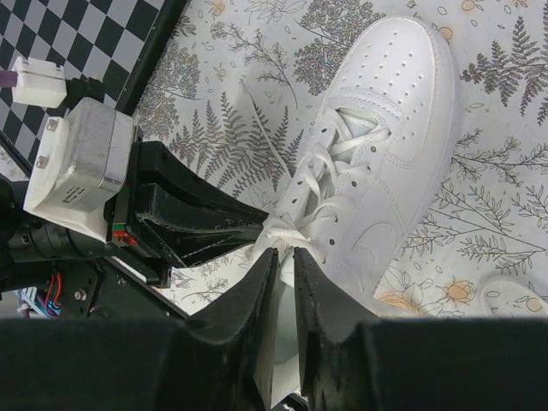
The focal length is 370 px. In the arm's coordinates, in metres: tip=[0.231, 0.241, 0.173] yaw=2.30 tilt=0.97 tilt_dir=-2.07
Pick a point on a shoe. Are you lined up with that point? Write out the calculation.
Shoe: pixel (360, 190)
Spot straight below the gripper: (345, 241)
Offset right in the picture: about 0.006 m
Offset up in the picture: about 0.031 m
Picture right, in the arm's axes = (cos(yaw), sin(yaw)) = (cos(2.30), sin(2.30)) = (-0.666, 0.746)
Picture up, in the arm's axes = (-sin(yaw), cos(yaw)) = (-0.746, -0.666)
Move = offset right * picture right + offset up * picture up = 0.006 * (-0.666, 0.746) + 0.031 * (-0.746, -0.666) = (-0.027, -0.016) m
New position = tip + move = (0.231, 0.241) + (-0.027, -0.016) = (0.204, 0.225) m
Length of the move = sqrt((-0.027)^2 + (-0.016)^2) = 0.031 m
Lined up (within 0.02 m)? 0.031 >= 0.02, so no
